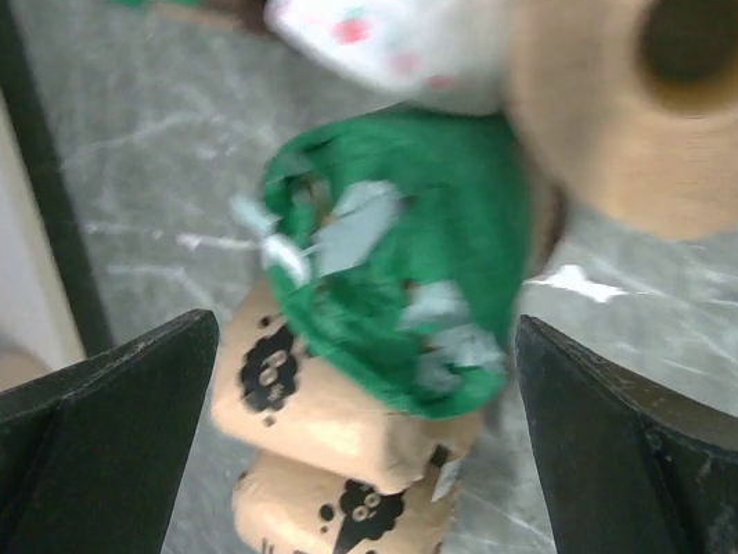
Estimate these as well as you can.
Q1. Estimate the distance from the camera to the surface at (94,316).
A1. Approx. 53.8 centimetres.

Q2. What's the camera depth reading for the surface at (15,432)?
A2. Approx. 7.6 centimetres.

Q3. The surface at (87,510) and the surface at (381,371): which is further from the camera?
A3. The surface at (381,371).

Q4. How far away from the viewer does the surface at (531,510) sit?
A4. Approx. 37.0 centimetres.

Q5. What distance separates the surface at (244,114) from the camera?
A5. Approx. 35.9 centimetres.

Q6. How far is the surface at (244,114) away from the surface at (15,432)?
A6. Approx. 31.3 centimetres.

